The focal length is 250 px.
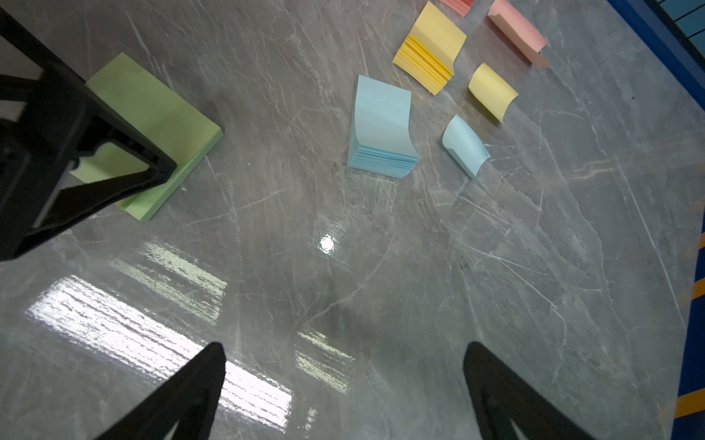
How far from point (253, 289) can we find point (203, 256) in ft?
0.135

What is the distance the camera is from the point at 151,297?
0.162 metres

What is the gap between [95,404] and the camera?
0.149 metres

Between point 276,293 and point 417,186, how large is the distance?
149 millimetres

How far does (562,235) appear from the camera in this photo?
0.897 feet

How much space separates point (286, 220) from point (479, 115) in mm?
223

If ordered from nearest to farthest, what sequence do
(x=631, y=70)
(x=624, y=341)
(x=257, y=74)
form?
(x=257, y=74)
(x=624, y=341)
(x=631, y=70)

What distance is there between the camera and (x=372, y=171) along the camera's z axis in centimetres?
21.2

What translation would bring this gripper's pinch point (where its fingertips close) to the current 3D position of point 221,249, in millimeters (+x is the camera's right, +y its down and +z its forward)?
(-89, -28, 82)

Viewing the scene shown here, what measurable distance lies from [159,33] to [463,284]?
12.28 inches

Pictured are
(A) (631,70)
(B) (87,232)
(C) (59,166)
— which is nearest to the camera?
(C) (59,166)

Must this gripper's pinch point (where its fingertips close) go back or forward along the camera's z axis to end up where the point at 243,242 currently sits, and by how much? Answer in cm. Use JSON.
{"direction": "forward", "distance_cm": 8.7}

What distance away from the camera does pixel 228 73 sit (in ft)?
0.628

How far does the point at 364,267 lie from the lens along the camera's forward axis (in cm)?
20.5

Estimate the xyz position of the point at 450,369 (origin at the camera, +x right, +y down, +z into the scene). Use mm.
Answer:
(93, 127, 217)

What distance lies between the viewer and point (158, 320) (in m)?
0.162

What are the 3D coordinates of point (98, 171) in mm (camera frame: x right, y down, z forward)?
(-150, -24, 150)

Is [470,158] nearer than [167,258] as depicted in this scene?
No

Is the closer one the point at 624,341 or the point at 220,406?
the point at 220,406

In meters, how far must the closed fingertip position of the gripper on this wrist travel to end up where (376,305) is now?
0.114

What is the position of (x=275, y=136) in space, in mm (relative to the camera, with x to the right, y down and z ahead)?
(-55, -58, 197)

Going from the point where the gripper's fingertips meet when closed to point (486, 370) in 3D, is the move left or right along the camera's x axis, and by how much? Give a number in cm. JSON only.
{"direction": "right", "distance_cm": 4.6}

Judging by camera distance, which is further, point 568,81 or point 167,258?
point 568,81

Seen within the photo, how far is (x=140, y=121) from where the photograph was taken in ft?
0.534

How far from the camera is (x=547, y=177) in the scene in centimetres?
27.7

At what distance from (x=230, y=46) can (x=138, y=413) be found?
219mm

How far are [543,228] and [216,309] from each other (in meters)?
0.322
